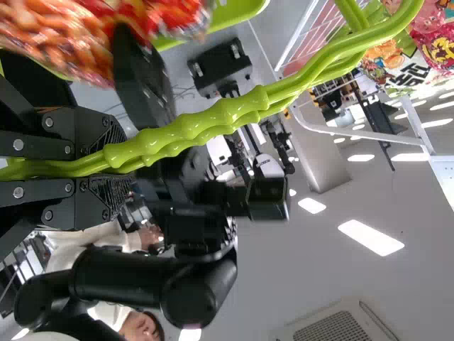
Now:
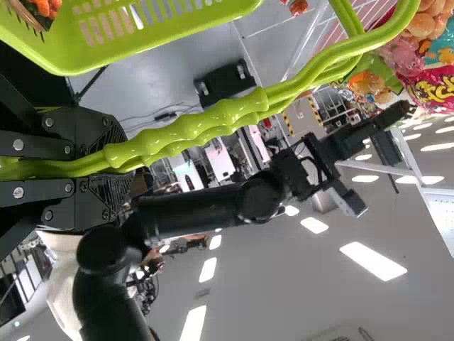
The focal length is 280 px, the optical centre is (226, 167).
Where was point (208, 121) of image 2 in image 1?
moved
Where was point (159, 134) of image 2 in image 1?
moved
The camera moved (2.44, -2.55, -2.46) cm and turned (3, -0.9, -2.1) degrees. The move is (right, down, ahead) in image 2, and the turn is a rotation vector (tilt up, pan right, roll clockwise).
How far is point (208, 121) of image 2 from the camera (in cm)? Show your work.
Same point in image 1: it moved, so can't triangulate
Depth by eye ≈ 15.8 cm
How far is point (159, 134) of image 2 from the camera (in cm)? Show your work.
Same point in image 1: it moved, so can't triangulate
Depth by eye ≈ 15.7 cm
